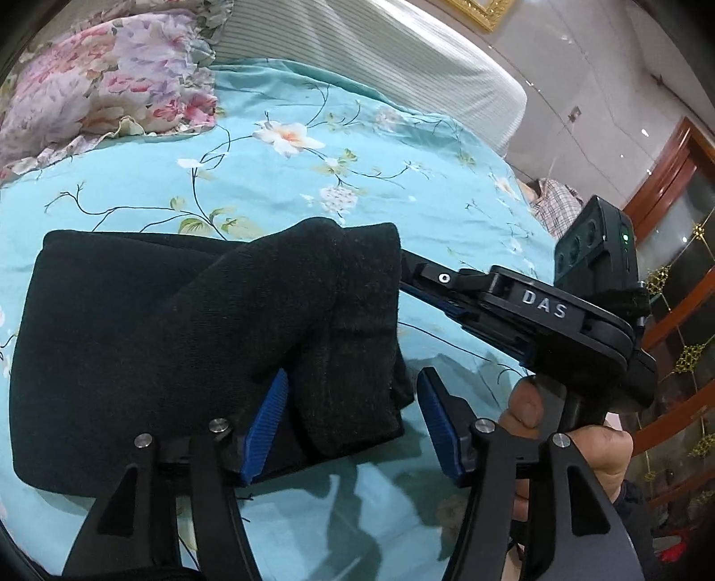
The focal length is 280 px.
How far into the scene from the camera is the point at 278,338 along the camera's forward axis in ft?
0.370

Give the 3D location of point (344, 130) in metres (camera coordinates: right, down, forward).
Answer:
(-0.016, -0.310, 0.442)

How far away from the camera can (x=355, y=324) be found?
0.391 feet

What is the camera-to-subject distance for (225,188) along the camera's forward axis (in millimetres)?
245

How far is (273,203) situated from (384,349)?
20.7cm

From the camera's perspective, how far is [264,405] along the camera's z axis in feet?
0.280

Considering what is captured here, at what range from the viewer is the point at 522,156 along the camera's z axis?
114.8 centimetres

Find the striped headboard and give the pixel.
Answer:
[380, 58]

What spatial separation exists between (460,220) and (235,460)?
428 mm

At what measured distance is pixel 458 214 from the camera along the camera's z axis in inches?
16.11

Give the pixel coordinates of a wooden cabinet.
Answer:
(670, 250)

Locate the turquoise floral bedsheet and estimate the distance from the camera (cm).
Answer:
[268, 188], 27.2 cm

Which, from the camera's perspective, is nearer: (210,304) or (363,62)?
(210,304)

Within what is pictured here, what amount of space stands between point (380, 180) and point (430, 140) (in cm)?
28.9

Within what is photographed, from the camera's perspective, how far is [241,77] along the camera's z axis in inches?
12.78

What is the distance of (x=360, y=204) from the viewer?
12.60 inches

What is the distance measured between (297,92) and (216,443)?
0.533 m

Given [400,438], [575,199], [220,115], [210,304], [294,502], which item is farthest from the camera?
[575,199]

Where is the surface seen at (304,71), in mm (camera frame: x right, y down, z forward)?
(-91, -425, 381)

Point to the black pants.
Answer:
(134, 322)

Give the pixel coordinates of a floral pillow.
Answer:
(103, 85)

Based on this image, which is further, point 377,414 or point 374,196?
point 374,196
